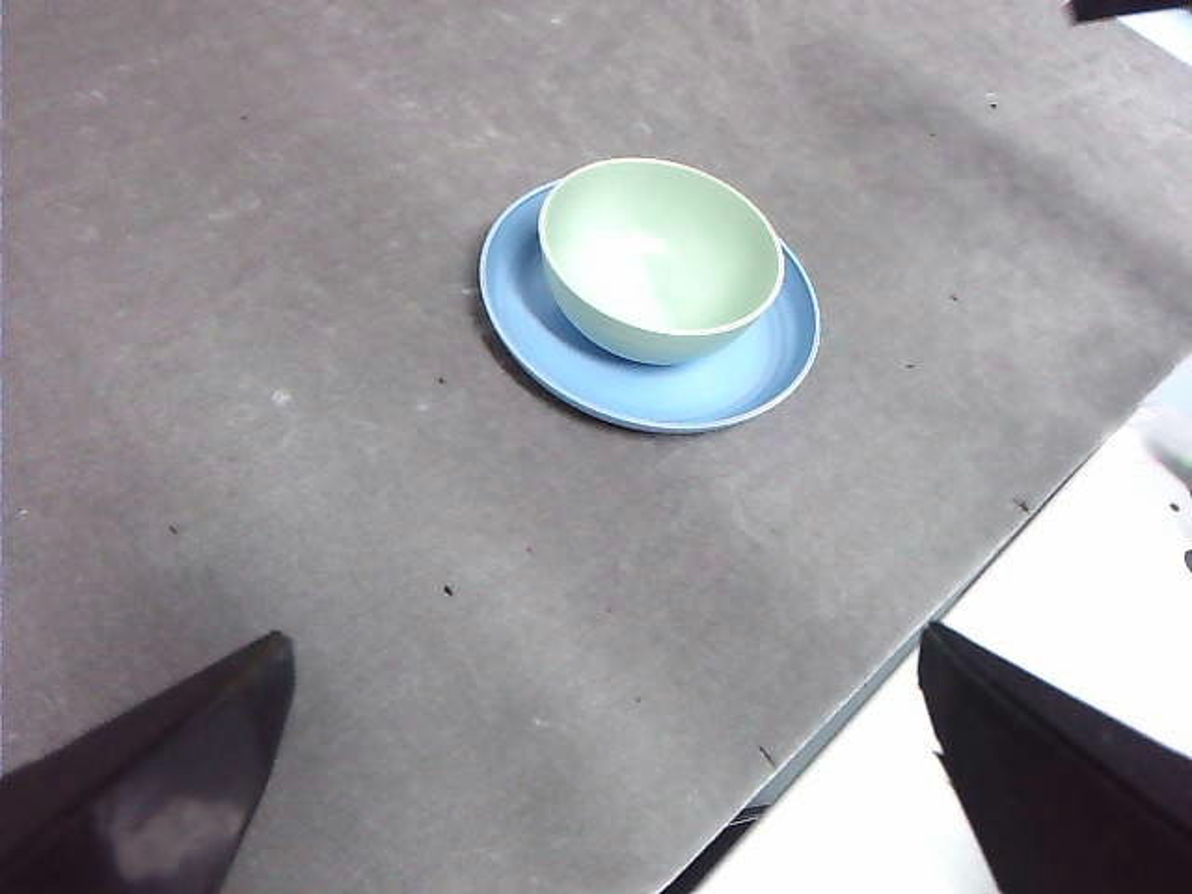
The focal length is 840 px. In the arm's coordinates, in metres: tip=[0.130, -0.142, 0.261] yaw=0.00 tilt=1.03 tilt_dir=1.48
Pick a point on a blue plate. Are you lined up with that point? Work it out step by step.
Blue plate: at (731, 386)
Where the gripper would land if lowered straight down: below the picture
Gap right in the picture ≈ 0.103 m
Gap up in the picture ≈ 0.268 m
Picture right, in the arm's axes = (cos(yaw), sin(yaw)) = (cos(0.00), sin(0.00)) = (1.000, 0.000)
Picture up, in the arm's axes = (-sin(yaw), cos(yaw)) = (0.000, 1.000)
Move = gap right × picture right + gap up × picture up = 0.103 × (1.000, 0.000) + 0.268 × (0.000, 1.000) = (0.103, 0.268) m
New position = tip + move = (0.130, -0.142) + (0.103, 0.268) = (0.233, 0.126) m
Length of the move = √(0.103² + 0.268²) = 0.287 m
Lined up (within 0.02 m)? 0.287 ≥ 0.02, so no
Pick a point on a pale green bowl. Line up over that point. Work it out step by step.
Pale green bowl: at (660, 259)
Where the gripper would land if lowered straight down: below the picture
Gap right in the picture ≈ 0.065 m
Gap up in the picture ≈ 0.364 m
Picture right, in the arm's axes = (cos(yaw), sin(yaw)) = (cos(0.00), sin(0.00)) = (1.000, 0.000)
Picture up, in the arm's axes = (-sin(yaw), cos(yaw)) = (0.000, 1.000)
Move = gap right × picture right + gap up × picture up = 0.065 × (1.000, 0.000) + 0.364 × (0.000, 1.000) = (0.065, 0.364) m
New position = tip + move = (0.130, -0.142) + (0.065, 0.364) = (0.195, 0.222) m
Length of the move = √(0.065² + 0.364²) = 0.370 m
Lined up before the move (within 0.02 m)? 0.370 ≥ 0.02, so no
